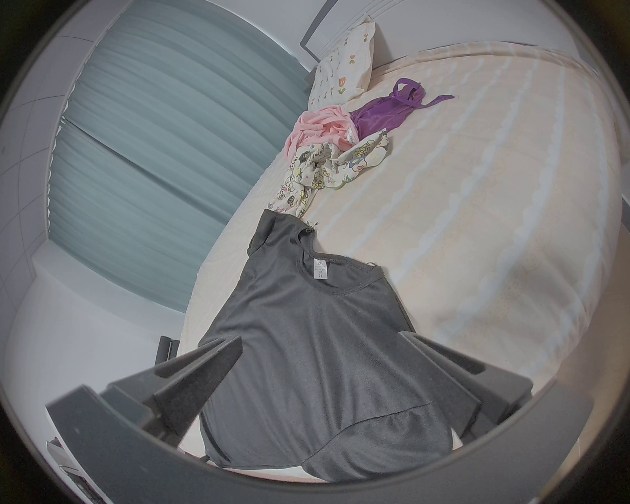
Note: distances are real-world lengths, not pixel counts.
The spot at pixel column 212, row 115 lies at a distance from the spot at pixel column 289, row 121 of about sixty-seven centimetres.
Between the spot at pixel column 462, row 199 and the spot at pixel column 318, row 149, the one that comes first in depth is the spot at pixel column 462, row 199.
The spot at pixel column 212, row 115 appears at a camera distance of one hundred three centimetres.
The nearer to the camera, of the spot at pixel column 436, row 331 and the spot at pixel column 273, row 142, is the spot at pixel column 436, row 331.
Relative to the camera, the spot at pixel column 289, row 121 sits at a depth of one hundred twenty-nine centimetres.
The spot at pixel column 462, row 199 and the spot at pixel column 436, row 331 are fourteen centimetres apart.
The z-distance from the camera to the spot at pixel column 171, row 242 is one hundred fifty-two centimetres.
